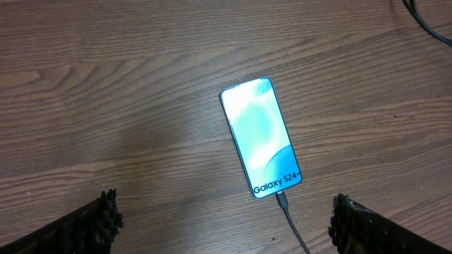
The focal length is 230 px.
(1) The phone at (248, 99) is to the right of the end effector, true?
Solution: Yes
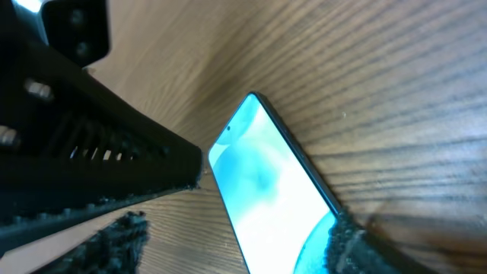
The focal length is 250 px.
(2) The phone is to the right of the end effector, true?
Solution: Yes
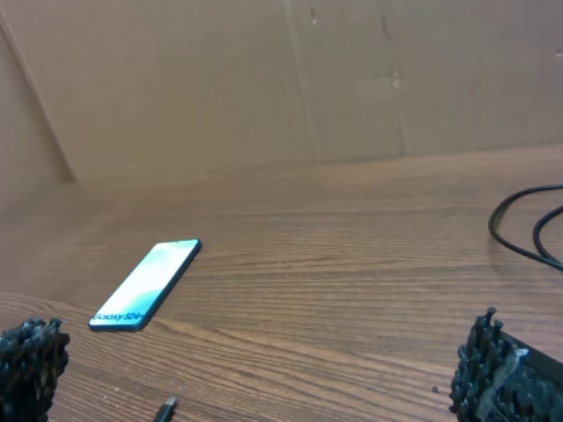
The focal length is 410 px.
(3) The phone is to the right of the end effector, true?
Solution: No
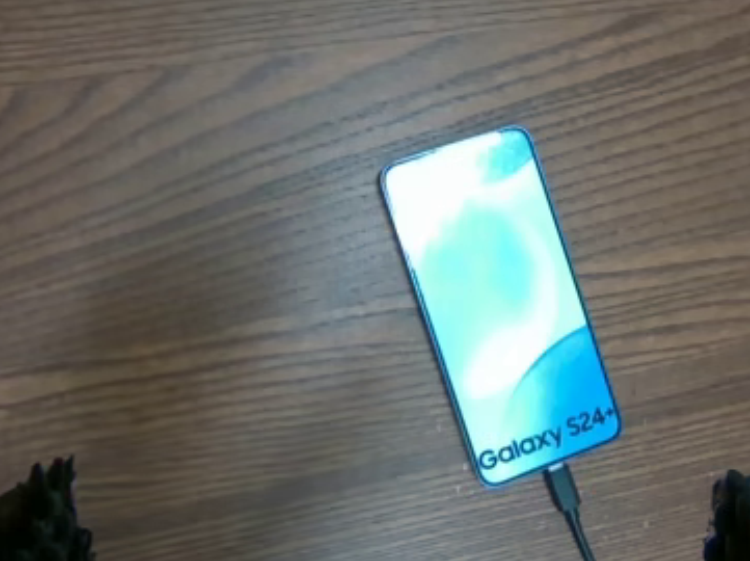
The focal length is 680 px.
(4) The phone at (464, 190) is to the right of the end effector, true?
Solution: Yes
